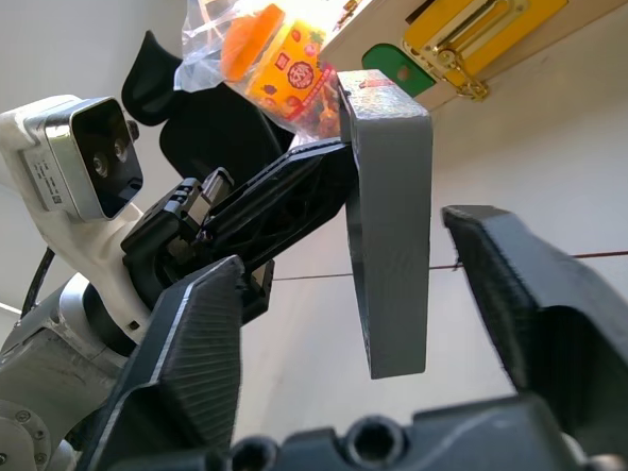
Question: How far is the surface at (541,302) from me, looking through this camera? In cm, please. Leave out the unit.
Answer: 6.6

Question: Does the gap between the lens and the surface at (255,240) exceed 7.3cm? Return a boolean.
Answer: True

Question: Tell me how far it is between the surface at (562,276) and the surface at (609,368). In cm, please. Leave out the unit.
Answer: 1.5

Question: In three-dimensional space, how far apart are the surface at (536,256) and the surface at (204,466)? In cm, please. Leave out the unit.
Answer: 6.3

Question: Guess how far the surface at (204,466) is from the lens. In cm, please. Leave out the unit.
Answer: 6.1

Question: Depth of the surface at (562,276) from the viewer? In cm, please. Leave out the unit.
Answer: 6.8

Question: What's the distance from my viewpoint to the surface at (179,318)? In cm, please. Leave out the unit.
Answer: 7.7

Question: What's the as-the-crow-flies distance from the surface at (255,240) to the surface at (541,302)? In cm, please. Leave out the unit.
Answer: 10.5

